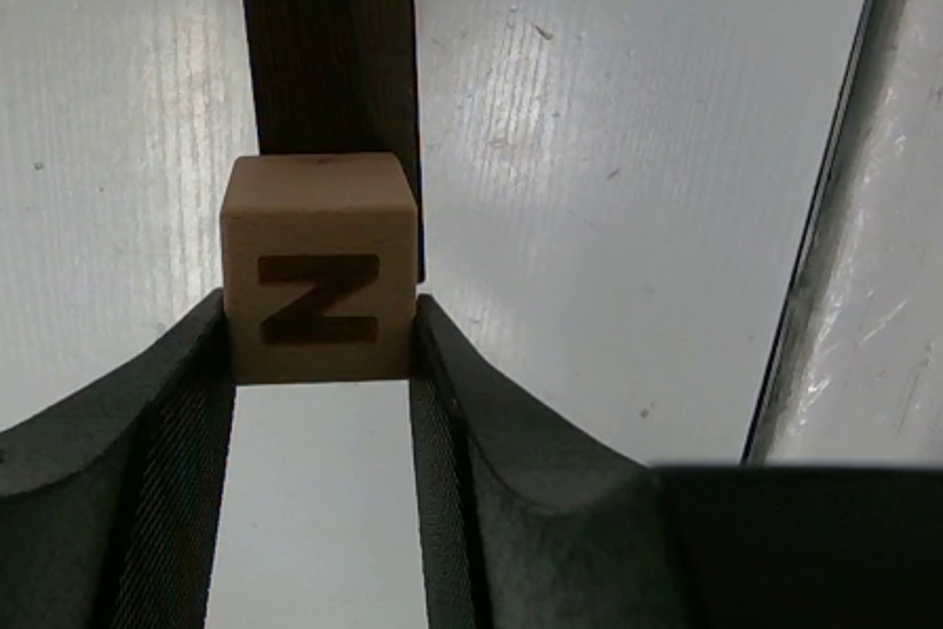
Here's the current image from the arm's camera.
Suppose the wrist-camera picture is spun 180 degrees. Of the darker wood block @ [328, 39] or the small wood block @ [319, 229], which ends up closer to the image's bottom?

the darker wood block

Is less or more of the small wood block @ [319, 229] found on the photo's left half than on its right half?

more

